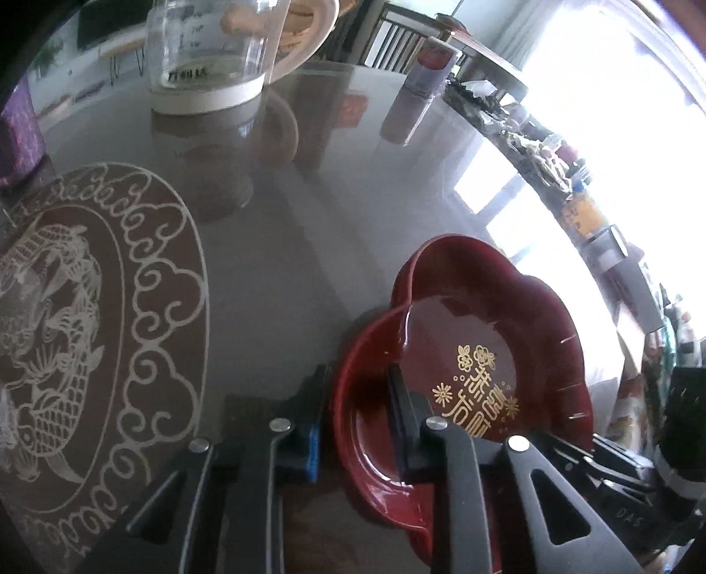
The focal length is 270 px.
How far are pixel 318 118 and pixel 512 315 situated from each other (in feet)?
0.88

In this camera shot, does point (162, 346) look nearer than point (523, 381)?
Yes

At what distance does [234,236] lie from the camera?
156 mm

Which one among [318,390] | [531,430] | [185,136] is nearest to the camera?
[318,390]

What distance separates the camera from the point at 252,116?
0.21 metres

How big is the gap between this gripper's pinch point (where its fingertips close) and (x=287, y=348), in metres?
0.04

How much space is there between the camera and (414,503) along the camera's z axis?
0.342 ft

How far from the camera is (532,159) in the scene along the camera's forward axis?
46.2 cm

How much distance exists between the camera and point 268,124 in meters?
0.21

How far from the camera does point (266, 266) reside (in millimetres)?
156

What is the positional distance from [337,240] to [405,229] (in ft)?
0.20

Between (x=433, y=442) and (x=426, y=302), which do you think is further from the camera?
(x=426, y=302)

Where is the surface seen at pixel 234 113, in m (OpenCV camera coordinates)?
(-0.127, -0.197, 0.209)

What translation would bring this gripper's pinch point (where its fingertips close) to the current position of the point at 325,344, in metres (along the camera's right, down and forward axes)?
(-0.017, -0.012, 0.018)

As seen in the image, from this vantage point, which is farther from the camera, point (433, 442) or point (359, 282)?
point (359, 282)

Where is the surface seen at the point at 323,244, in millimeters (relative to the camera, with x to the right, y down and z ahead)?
(-22, -39, 175)

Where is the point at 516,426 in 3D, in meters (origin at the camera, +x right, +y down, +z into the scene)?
(0.105, 0.081, 0.143)

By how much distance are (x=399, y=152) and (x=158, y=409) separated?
30.3cm

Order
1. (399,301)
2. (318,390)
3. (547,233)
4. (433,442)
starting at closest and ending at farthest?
(433,442) < (318,390) < (399,301) < (547,233)

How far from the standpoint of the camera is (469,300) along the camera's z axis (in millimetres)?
164

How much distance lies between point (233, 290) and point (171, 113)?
23.2cm

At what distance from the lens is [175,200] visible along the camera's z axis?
15.1 cm

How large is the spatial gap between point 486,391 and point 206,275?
0.18 m

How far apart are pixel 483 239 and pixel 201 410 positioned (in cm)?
26.4

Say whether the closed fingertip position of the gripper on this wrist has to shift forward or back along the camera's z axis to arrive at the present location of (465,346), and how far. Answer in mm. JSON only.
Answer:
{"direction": "forward", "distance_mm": 23}

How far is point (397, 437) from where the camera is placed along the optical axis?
0.08 metres

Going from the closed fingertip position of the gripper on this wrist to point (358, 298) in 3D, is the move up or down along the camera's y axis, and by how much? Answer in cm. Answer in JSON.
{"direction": "up", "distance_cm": 3.8}
